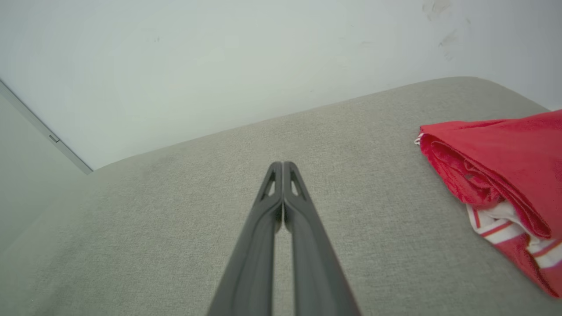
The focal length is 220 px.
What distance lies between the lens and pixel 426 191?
23.5 cm

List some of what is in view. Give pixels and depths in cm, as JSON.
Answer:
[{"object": "garment", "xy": [505, 166], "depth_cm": 18.8}]

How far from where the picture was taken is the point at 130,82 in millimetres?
698

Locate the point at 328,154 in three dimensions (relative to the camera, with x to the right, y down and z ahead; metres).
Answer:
(0.073, -0.002, 0.330)

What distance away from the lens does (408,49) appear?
0.568 m

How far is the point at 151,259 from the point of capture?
0.911ft

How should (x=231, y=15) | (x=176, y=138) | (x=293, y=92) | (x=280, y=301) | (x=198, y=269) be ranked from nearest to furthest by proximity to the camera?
(x=280, y=301) → (x=198, y=269) → (x=231, y=15) → (x=293, y=92) → (x=176, y=138)

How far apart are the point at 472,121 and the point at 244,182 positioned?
0.347 meters

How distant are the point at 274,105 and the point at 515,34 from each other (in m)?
0.670

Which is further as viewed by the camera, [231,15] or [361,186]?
[231,15]

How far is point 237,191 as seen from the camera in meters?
0.326

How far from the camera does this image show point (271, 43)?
591 millimetres

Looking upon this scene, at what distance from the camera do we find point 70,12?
1.913 feet

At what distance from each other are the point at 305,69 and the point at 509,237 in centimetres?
56.7

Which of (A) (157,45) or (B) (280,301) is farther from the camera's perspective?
(A) (157,45)

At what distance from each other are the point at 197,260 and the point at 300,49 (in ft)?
1.843

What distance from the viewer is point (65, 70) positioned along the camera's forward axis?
2.268ft

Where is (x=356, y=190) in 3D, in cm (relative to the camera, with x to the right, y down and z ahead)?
(9.3, 4.2, 26.3)
